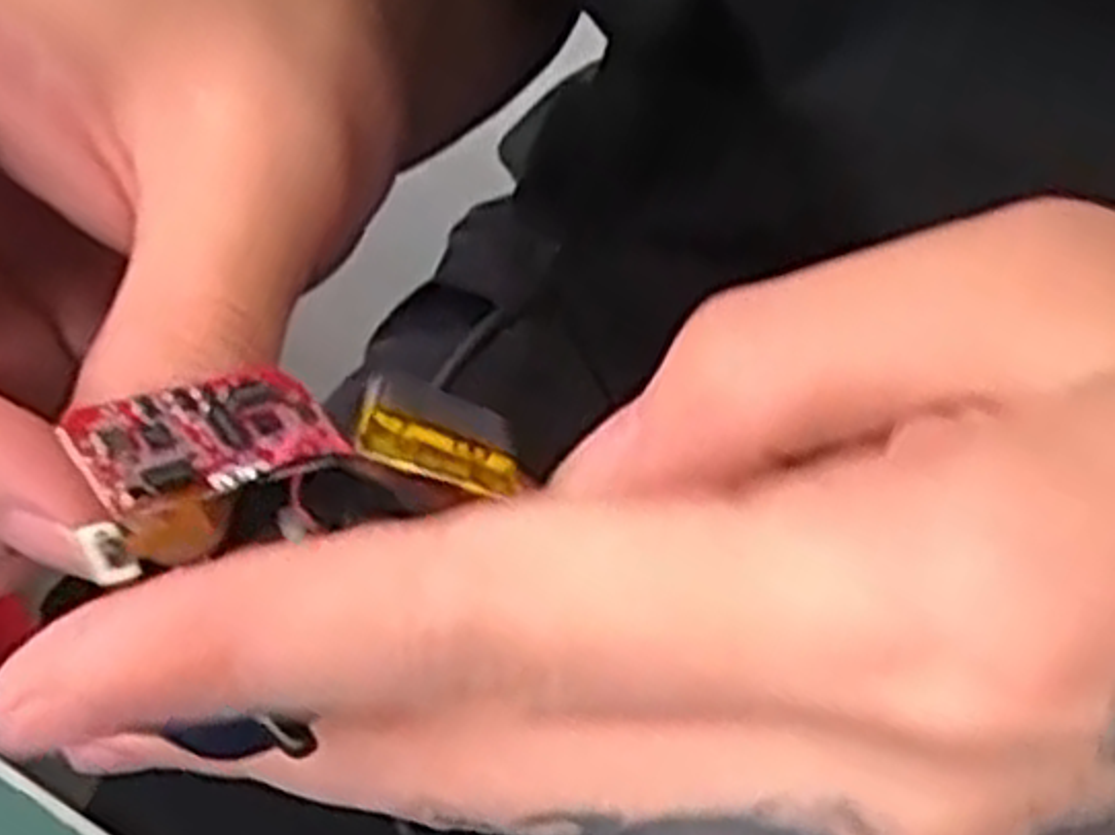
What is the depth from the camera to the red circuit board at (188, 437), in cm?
16.1
